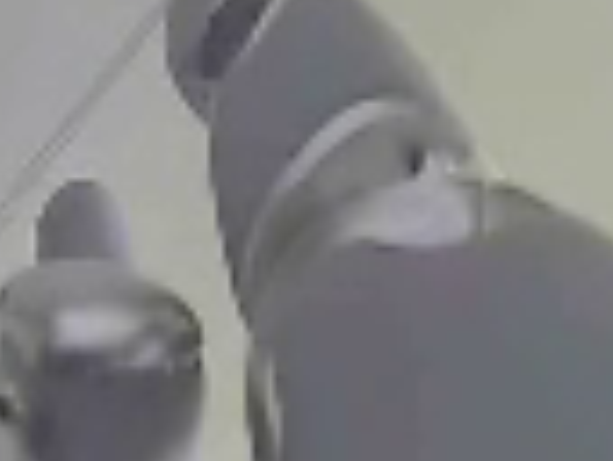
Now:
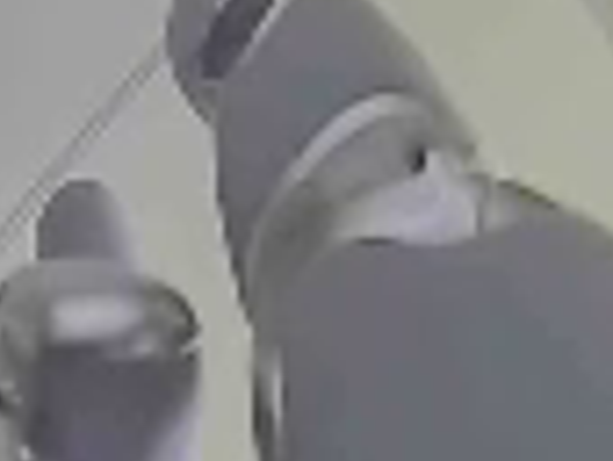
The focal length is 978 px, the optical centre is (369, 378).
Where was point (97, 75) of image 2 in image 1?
[104, 28]
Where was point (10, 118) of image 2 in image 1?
[19, 78]
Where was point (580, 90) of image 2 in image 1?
[589, 17]
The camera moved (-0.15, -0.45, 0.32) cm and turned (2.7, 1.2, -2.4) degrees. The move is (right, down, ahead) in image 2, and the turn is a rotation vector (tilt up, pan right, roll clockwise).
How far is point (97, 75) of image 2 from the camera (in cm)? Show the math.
In image 1: (104, 28)
Lens distortion: too large to triangulate
Depth ≈ 123.5 cm
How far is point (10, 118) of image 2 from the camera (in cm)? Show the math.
In image 1: (19, 78)
Lens distortion: too large to triangulate
Depth ≈ 119.6 cm
